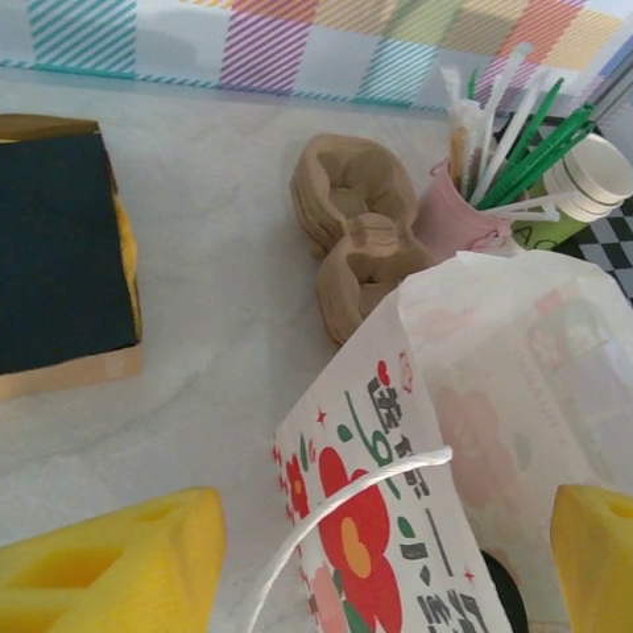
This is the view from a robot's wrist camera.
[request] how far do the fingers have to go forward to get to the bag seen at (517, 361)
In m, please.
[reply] 0.196 m
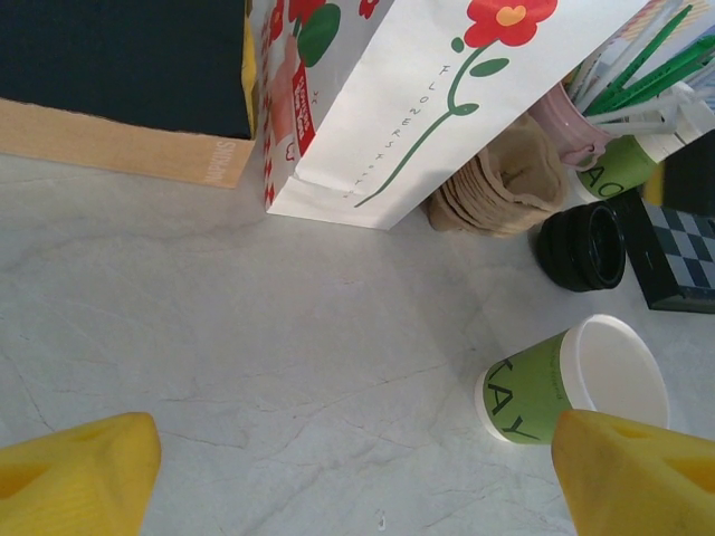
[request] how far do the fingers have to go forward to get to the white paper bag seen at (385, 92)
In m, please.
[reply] 0.184 m
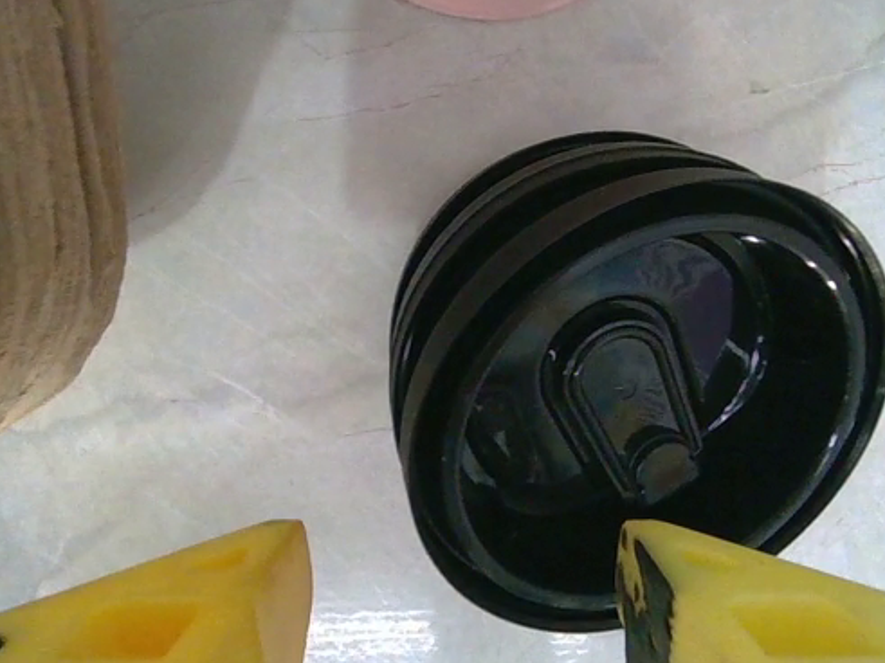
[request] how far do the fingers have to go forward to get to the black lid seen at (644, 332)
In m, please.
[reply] 0.046 m
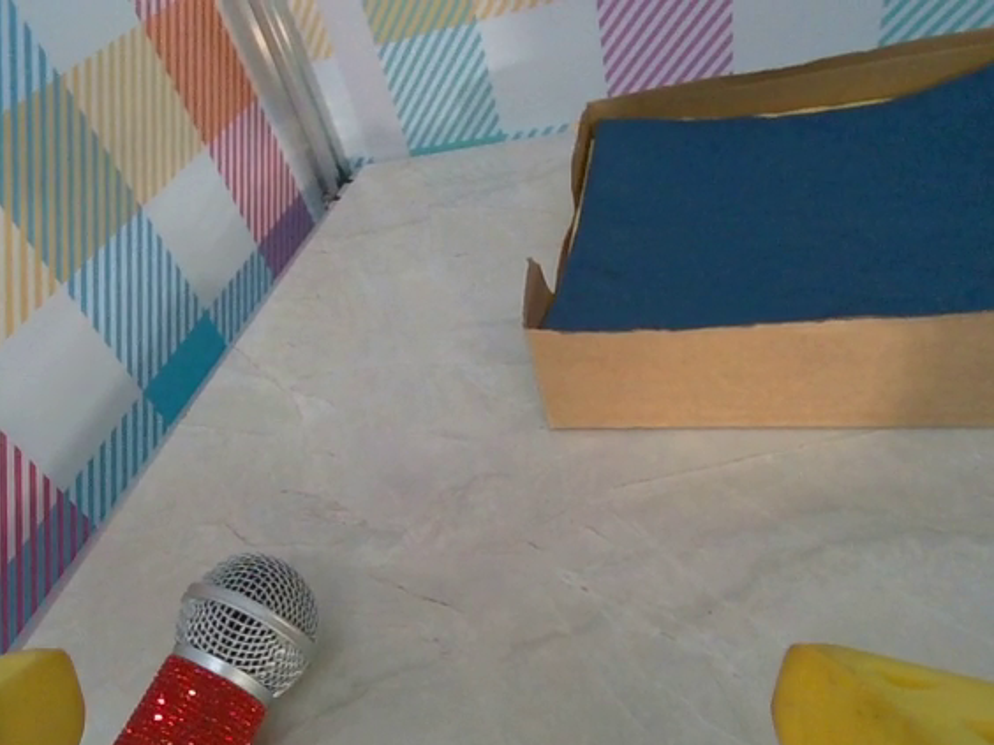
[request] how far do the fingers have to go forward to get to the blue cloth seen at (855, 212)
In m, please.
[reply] 0.240 m
